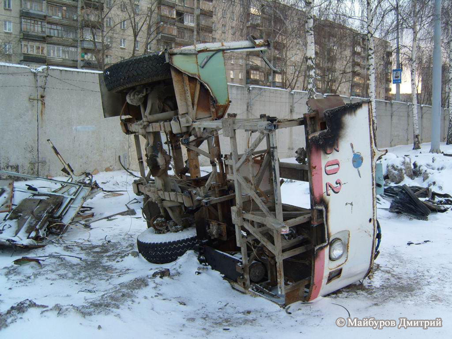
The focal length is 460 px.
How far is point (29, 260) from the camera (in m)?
5.330
